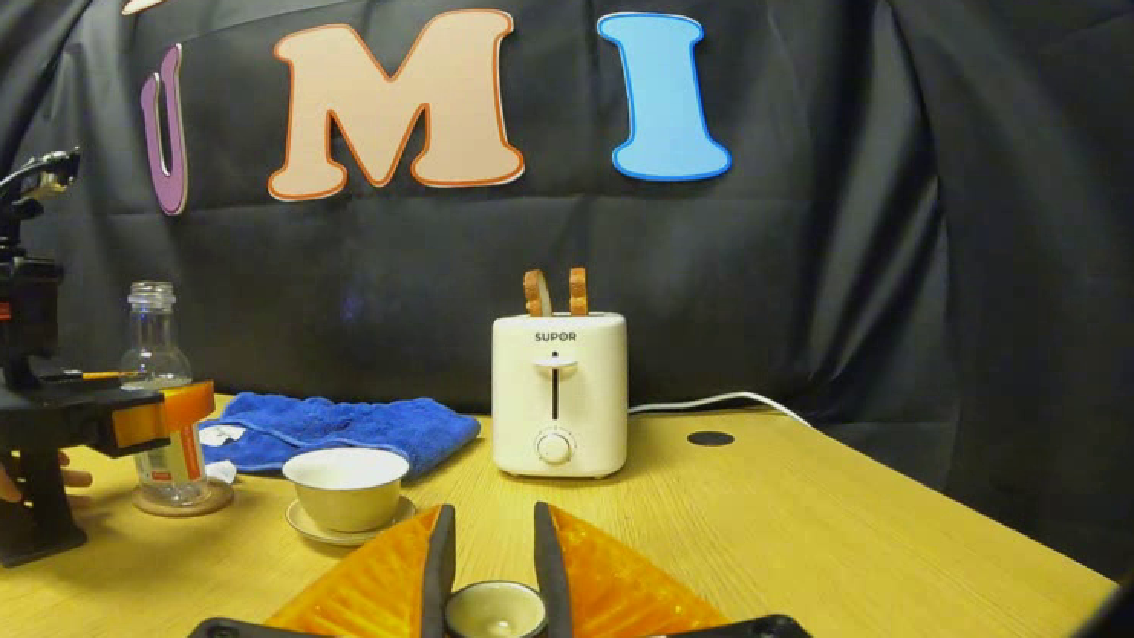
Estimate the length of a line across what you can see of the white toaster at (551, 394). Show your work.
Real size ≈ 12.5 cm
Opposite edges: (492, 394), (626, 394)
Size in the image = 626 - 492 = 134 px
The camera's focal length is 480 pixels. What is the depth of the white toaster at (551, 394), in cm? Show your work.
Depth = focal length * real size / size in the image = 480 * 12.5 / 134 = 44.8 cm
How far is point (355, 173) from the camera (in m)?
0.66
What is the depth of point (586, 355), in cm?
41.3
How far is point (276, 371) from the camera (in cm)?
72.8
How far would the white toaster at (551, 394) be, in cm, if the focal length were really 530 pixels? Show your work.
Depth = focal length * real size / size in the image = 530 * 12.5 / 134 = 49.4 cm
